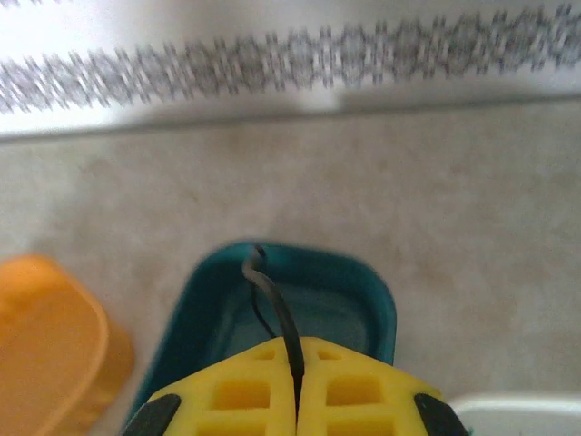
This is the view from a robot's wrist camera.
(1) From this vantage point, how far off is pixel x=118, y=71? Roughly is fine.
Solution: 43 centimetres
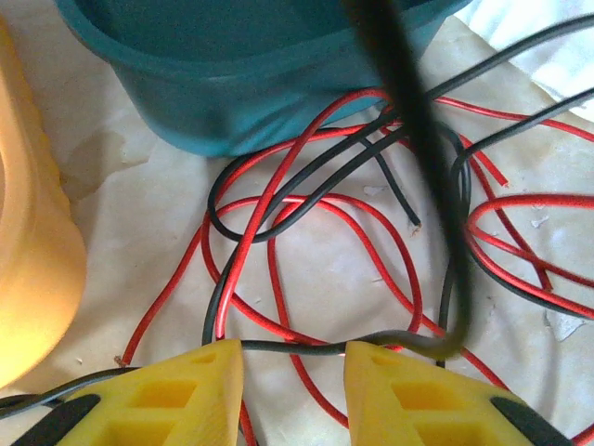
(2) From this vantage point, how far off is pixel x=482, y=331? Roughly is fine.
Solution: 15 centimetres
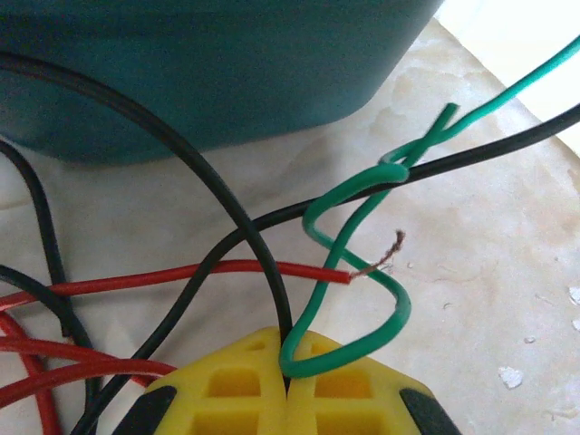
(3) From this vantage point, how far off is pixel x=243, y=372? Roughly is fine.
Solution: 7 centimetres
